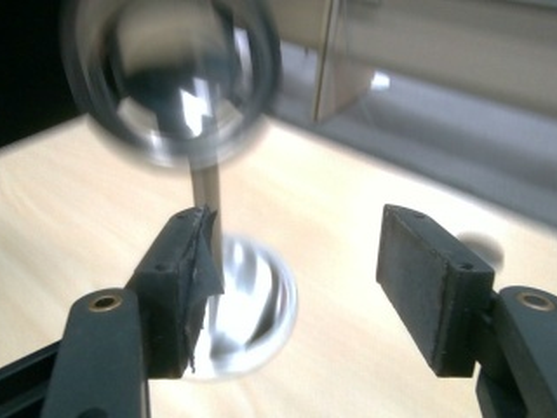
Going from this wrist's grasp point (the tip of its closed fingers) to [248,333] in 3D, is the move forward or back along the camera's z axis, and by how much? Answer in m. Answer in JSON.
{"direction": "forward", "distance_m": 0.201}

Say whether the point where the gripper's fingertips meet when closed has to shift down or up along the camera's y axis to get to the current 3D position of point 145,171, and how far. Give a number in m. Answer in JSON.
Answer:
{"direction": "up", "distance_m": 0.056}

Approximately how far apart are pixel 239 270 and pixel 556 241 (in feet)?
1.21

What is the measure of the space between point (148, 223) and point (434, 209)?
1.094 feet

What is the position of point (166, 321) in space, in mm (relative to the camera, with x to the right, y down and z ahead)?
(-22, 22, 72)

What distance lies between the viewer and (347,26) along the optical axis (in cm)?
198.5

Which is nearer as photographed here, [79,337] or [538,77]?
[79,337]

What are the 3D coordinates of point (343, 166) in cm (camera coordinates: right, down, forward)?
(8.6, -5.6, 50.5)

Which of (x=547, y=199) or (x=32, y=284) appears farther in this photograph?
(x=547, y=199)

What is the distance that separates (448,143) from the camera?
2615mm

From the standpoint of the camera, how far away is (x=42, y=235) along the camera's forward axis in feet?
1.23

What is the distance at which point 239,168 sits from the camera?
1.599ft

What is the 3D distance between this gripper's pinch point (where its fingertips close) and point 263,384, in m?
0.21

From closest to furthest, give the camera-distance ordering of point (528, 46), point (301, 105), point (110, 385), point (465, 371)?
point (110, 385)
point (465, 371)
point (528, 46)
point (301, 105)

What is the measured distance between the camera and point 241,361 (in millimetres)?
294

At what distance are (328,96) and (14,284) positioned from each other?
249.6 cm

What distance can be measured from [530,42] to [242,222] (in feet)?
5.94

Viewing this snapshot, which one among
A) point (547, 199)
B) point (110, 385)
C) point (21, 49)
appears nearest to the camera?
point (110, 385)

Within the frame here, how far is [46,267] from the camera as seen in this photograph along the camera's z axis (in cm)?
34.6

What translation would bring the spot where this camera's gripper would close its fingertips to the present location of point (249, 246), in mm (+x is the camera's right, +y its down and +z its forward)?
(-33, 29, 271)

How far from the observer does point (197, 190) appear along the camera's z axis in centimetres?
27.2

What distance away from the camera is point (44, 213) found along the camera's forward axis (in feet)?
1.30

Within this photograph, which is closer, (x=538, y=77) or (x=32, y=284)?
(x=32, y=284)

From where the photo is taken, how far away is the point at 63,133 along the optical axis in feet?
1.70

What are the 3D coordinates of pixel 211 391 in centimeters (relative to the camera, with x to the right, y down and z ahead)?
(-5.0, 13.5, 27.6)

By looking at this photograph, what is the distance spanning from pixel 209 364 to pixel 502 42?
1940mm

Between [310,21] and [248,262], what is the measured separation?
2.06 metres
